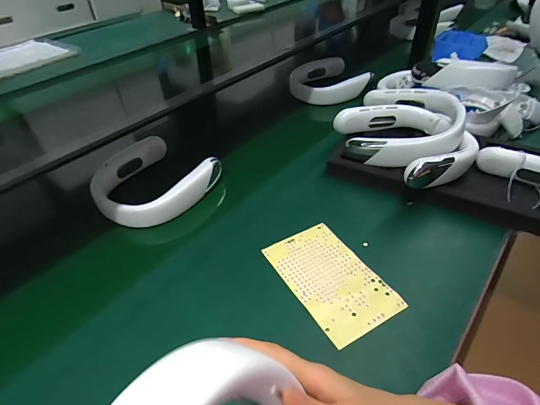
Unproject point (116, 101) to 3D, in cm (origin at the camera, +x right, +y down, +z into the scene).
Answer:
(-71.5, -46.6, 170.1)

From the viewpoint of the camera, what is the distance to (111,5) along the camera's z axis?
5.116 ft

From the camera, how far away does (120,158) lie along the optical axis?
2.242 ft

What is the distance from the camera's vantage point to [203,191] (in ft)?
2.093

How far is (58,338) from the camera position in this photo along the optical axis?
0.455 m

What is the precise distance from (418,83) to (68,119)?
1.495 m

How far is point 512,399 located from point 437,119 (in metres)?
0.516

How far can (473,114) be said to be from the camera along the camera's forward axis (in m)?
0.708

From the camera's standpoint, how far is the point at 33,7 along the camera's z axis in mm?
1378

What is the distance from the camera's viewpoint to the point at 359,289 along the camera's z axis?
468 mm

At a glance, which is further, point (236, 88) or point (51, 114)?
point (236, 88)

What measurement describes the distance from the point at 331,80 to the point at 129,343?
0.934m

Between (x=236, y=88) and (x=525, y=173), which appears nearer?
(x=525, y=173)

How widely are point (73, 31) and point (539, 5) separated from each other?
61.83 inches

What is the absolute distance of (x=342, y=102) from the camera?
94.6 centimetres

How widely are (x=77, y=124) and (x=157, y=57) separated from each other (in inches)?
35.95

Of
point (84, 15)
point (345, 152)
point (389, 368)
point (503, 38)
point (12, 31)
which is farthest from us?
point (84, 15)

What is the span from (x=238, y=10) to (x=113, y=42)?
1.896 feet

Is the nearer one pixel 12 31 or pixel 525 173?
pixel 525 173

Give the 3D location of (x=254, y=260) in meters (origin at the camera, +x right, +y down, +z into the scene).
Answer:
(-0.022, 0.087, 0.511)

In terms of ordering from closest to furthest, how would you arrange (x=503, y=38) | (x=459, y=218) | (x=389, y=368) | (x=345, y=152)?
(x=389, y=368)
(x=459, y=218)
(x=345, y=152)
(x=503, y=38)

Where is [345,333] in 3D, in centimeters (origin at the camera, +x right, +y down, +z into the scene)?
(9.4, 16.2, 41.9)

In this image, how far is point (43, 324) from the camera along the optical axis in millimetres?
459
